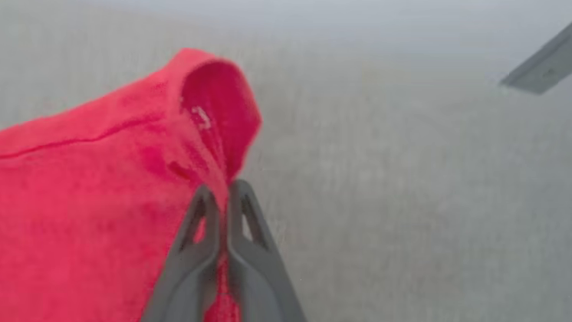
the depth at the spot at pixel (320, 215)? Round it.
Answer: 23 cm
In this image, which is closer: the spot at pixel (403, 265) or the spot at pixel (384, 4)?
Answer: The spot at pixel (403, 265)
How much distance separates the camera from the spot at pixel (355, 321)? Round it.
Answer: 21 cm
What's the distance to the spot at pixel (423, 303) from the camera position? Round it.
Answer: 23 cm
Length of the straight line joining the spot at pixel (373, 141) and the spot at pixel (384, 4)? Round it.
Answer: 16 cm
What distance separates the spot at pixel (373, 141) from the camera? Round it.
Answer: 24 cm
